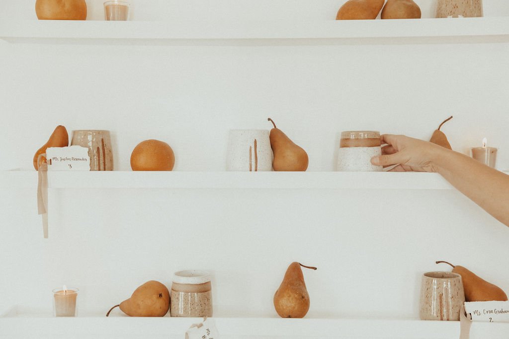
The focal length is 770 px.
The width of the string on tag located at 43,193 is two centimetres.
The width of the orange round fruit located at 152,156 is eight centimetres.
The width of the speckled stoneware jar located at 441,296 is eight centimetres.
The width of the white ceramic mug located at 249,151 is eight centimetres.
